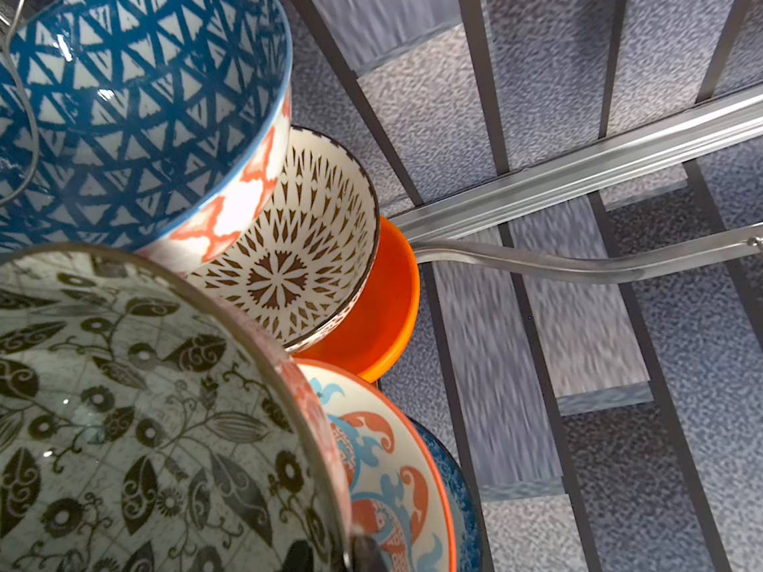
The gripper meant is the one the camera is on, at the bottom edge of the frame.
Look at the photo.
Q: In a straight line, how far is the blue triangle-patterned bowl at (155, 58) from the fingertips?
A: 7.1 in.
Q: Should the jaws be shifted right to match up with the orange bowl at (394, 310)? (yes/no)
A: Yes.
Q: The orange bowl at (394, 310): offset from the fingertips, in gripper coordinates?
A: 1.5 in to the right; 1.1 in down; 6.5 in forward.
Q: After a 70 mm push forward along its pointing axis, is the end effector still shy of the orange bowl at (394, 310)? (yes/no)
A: Yes.
